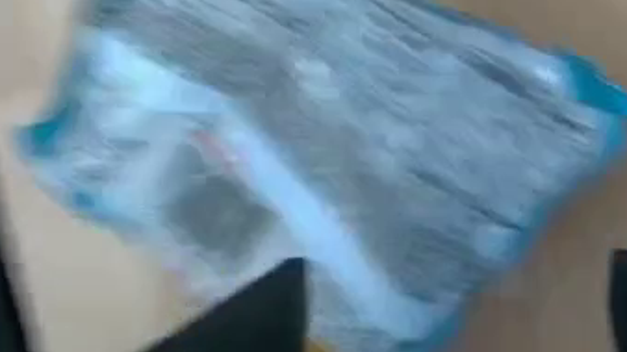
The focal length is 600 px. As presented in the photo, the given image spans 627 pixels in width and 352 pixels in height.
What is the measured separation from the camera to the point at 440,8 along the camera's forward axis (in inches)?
5.16

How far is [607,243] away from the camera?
11.9 cm

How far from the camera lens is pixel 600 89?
0.378 feet

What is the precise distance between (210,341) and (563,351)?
8.8cm

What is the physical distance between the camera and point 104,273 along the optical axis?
199 millimetres

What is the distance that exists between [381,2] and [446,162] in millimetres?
39

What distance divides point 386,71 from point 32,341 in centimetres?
16.6

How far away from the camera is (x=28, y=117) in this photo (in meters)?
0.21

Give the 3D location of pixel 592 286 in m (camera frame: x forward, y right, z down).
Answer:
(0.121, 0.060, 0.024)

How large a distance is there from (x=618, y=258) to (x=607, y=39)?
0.05 metres

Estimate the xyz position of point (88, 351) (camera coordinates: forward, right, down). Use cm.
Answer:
(20.9, -7.3, 5.8)

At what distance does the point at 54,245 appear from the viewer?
0.21 metres

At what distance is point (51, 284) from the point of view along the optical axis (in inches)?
8.42

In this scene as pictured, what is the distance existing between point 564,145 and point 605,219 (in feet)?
0.06

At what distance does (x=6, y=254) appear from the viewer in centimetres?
22.5

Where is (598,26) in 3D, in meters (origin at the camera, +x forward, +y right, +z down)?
(0.115, 0.057, -0.030)

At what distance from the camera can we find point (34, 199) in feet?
0.69

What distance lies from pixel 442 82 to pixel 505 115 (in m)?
0.02
